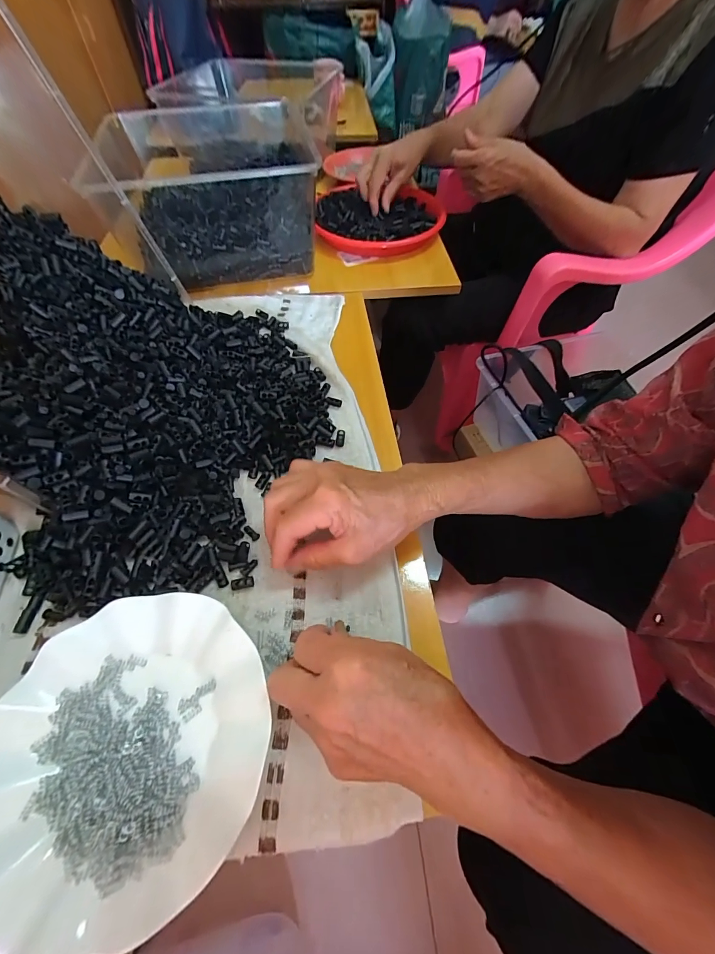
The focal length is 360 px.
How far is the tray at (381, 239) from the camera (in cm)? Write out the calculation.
Edges: (315, 221), (444, 224)
Actual size ≈ 23.8 cm
Apparent size = √((444 − 315)² + (224 − 221)²) = 129 px
Distance from the camera = focal length × actual size / apparent size = 360 × 23.8 / 129 = 66.4 cm
